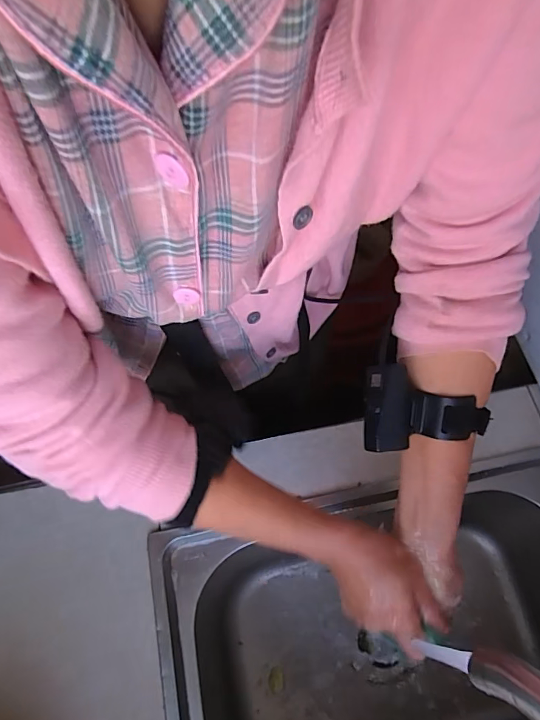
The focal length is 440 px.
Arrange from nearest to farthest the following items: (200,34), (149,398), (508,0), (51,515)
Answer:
(200,34), (508,0), (149,398), (51,515)

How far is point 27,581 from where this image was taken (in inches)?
19.26

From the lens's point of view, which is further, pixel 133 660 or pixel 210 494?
pixel 133 660

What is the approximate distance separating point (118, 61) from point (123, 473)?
0.735 feet

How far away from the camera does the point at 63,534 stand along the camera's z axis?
0.51 meters

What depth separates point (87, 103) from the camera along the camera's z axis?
0.590 feet

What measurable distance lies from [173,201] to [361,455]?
0.39 m

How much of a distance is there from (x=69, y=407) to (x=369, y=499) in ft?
1.19

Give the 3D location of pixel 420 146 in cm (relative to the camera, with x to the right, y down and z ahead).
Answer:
(8.2, -11.0, 25.9)

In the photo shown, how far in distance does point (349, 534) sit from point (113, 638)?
0.29 meters

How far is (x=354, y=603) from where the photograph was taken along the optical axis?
1.146 feet

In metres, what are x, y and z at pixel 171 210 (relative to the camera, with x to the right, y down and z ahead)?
(-0.043, -0.064, 0.223)

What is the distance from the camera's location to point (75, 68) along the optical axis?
0.470 feet

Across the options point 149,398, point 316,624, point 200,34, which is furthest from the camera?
point 316,624

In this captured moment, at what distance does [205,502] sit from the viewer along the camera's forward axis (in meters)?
0.32

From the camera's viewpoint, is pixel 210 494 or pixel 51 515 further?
pixel 51 515

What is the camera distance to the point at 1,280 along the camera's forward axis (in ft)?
0.67

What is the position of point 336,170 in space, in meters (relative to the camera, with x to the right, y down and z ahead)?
(0.036, -0.091, 0.244)

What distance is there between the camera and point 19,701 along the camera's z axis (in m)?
0.41

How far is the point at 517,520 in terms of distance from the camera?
21.46 inches

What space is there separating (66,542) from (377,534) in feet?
1.21

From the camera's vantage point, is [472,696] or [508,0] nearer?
[508,0]

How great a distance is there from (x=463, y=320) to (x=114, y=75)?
0.26 metres
